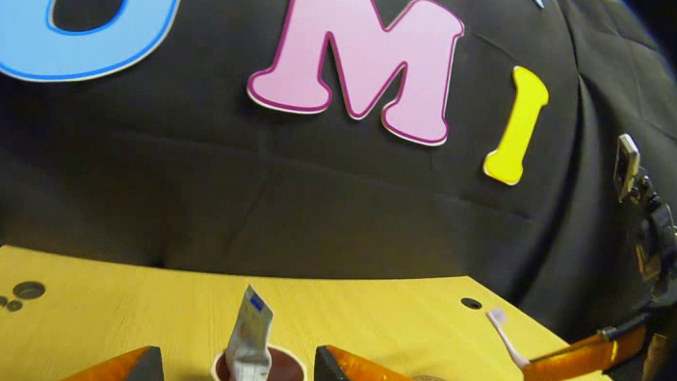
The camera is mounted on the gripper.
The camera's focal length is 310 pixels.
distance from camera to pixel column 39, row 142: 26.5cm
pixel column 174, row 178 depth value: 38.1cm
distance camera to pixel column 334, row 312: 46.9cm
